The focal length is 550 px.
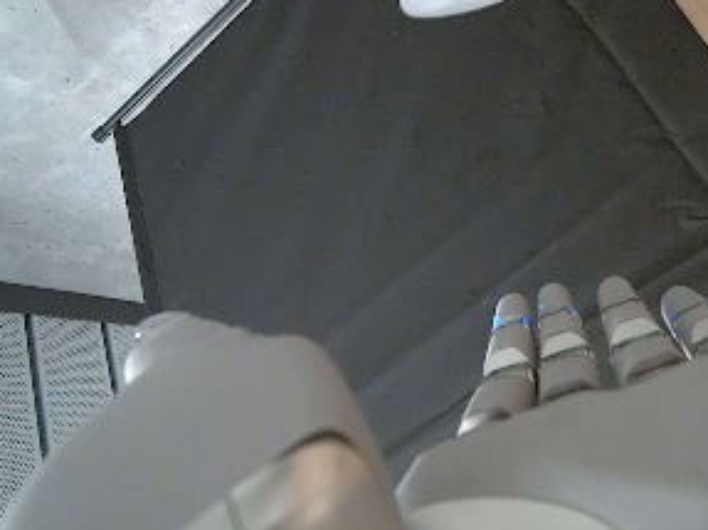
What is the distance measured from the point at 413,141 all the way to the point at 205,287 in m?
0.39

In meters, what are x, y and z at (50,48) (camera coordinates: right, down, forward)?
(-0.510, -0.354, 1.126)

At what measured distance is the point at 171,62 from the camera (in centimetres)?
111.6

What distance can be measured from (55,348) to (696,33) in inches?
64.03

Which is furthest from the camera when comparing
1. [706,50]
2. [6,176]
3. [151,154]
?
[6,176]

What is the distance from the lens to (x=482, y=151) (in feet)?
2.22

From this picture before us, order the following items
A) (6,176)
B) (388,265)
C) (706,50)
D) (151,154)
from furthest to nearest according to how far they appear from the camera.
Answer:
(6,176) > (151,154) > (388,265) > (706,50)

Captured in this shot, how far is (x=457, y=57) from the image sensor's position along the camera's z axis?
0.73 m

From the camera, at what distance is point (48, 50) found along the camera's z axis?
1130mm

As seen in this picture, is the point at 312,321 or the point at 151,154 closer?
the point at 312,321

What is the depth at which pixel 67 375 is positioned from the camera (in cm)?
162.5

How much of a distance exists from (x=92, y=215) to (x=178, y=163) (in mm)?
602

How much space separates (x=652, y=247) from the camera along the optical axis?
0.53 meters

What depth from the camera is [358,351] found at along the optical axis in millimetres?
723

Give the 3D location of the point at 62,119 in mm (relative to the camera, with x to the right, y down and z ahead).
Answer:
(-552, -269, 1270)

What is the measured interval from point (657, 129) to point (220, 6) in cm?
86.2

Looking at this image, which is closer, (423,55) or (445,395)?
(445,395)

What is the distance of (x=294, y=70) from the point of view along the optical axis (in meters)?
0.92

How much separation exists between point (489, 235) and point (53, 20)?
86.5cm

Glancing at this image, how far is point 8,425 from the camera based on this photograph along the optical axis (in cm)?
147.0

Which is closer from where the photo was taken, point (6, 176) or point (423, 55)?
point (423, 55)

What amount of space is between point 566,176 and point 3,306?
149.0 centimetres

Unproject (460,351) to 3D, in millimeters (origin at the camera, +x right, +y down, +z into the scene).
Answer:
(129, 94, 637)
